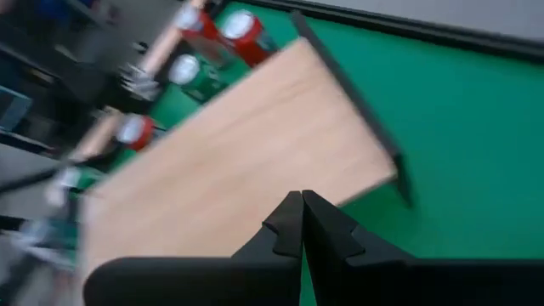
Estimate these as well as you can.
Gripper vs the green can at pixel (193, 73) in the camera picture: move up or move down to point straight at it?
Direction: up.
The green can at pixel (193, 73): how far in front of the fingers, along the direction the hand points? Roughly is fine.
365 mm or so.
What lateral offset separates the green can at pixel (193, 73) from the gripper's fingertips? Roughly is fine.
140 mm to the left or so.
